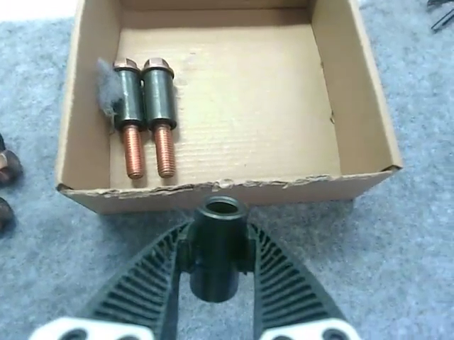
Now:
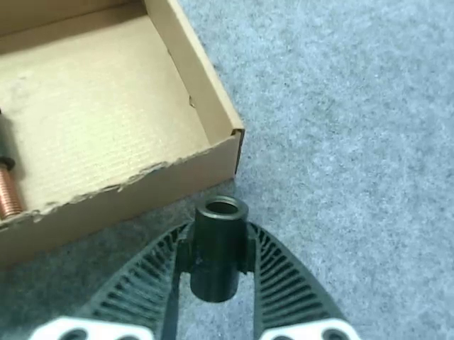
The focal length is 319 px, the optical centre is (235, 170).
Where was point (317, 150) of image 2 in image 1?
[437, 199]
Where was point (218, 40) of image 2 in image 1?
hidden
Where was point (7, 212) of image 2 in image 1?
[165, 168]
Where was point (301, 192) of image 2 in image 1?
[412, 233]
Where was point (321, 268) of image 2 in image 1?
[413, 308]
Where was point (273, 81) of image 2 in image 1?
[411, 119]
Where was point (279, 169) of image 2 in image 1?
[397, 205]
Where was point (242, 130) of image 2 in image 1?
[400, 168]
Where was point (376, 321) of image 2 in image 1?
out of view
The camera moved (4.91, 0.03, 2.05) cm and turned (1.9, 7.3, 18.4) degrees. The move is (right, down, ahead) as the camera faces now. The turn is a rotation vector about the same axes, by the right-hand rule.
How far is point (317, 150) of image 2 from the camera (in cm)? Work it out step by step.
In image 1: (437, 199)
Lens distortion: small
With the camera's turn undone = (437, 199) rotated by (-1.9, -7.3, -18.4) degrees = (385, 152)
Disparity in x = 385 - 317 = 68 px
Pixels from centre = 385 - 235 = 150 px
Depth = (focal length * move right - pixels from centre * move ahead) / disparity = (319 * 4.91 - 150 * 2.05) / 68 = (1566.29 - 307.5) / 68 = 1258.79 / 68 = 18.5 cm
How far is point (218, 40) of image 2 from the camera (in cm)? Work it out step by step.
In image 1: hidden, so can't triangulate
Depth ≈ 21.7 cm
